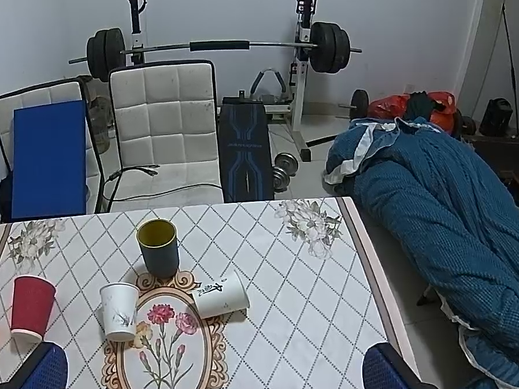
### Which side of the white cup at pixel (x=118, y=312), right or left in the camera view, faces away from the red cup at pixel (x=32, y=308)?
1) right 2) left
1) right

### From the camera's view, which of the two is not the leftmost: the white cup at pixel (x=118, y=312) or the red cup at pixel (x=32, y=308)?
1) the red cup 2) the white cup
2) the white cup

